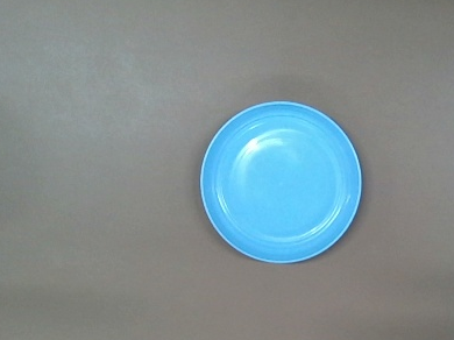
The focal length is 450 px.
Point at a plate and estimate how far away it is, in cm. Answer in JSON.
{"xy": [281, 168], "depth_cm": 56.8}
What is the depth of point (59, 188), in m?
0.589
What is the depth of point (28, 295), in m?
0.611
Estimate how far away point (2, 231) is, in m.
0.599
